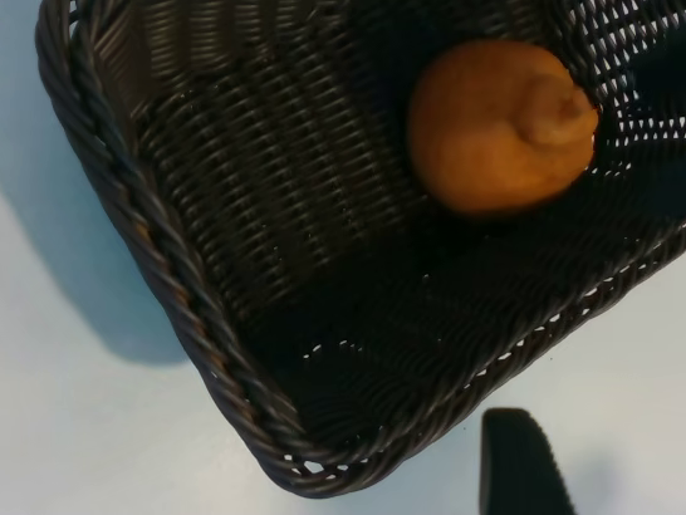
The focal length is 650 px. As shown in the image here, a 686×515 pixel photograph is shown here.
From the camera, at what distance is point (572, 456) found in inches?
14.82

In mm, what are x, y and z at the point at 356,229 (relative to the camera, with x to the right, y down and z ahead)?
(6, -13, 297)

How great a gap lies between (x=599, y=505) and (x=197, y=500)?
0.237 m

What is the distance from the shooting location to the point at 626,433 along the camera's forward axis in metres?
0.393

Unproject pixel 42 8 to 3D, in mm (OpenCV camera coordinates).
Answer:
(-84, -70, 180)

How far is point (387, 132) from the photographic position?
300 mm

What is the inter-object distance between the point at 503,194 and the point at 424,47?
80 mm

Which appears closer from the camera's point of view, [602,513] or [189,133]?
[189,133]

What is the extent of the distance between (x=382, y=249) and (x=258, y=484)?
125 millimetres

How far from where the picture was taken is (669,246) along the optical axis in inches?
10.94

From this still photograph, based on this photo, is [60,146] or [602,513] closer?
[60,146]

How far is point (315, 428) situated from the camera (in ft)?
0.744

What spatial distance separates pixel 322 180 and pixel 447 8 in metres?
0.106

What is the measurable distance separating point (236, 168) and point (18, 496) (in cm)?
15.9

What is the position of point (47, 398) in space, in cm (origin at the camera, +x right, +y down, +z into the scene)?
(-12.0, 5.7, 26.8)

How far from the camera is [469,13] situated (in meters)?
0.314

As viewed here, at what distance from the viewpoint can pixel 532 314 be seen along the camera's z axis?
25.6 centimetres

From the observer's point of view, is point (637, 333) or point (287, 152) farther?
point (637, 333)

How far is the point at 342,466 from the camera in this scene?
22.4 centimetres

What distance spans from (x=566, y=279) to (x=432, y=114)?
0.296ft

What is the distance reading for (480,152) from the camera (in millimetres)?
276
